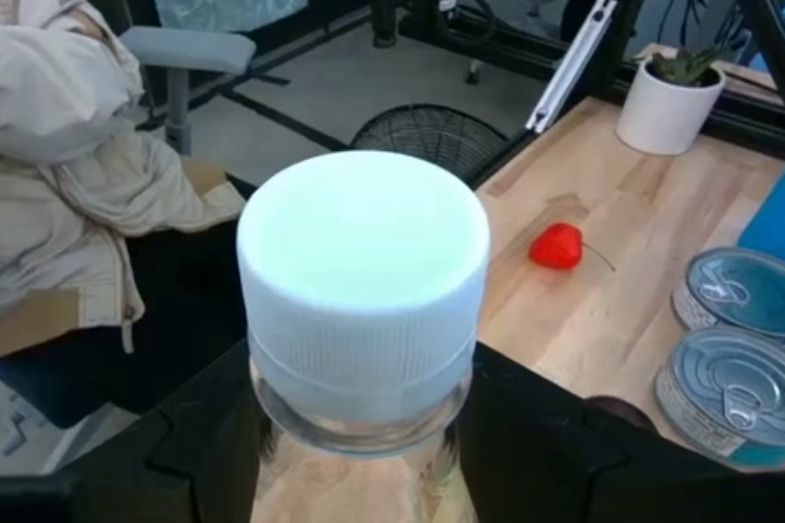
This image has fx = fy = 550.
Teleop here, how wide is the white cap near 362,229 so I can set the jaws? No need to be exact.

Approx. 27 mm

